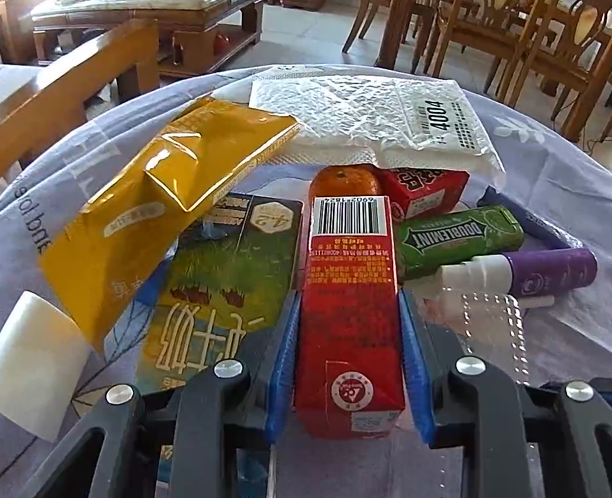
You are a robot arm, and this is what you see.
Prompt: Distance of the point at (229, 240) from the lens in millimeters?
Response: 151 millimetres

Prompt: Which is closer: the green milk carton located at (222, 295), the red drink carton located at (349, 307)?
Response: The red drink carton

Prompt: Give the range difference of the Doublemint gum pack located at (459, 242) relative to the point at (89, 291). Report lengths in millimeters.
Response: 54 millimetres

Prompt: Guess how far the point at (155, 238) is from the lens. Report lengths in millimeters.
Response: 136 millimetres

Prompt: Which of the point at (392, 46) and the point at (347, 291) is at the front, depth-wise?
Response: The point at (347, 291)

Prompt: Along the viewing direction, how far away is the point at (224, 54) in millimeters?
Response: 1788 millimetres

